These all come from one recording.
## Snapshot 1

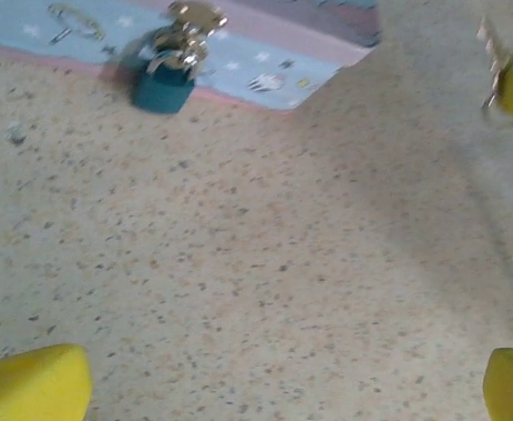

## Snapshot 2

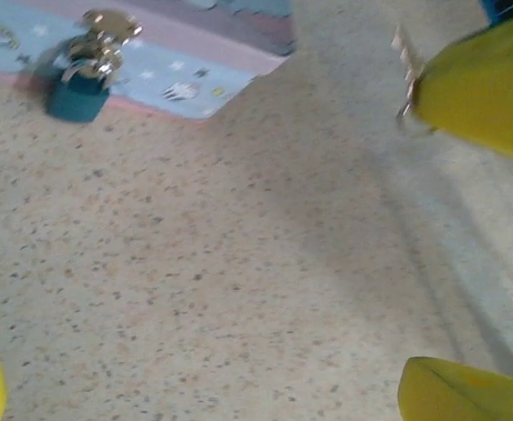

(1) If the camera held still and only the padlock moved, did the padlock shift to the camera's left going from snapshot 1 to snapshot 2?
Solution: Yes
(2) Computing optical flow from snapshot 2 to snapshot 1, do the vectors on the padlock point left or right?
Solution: Right
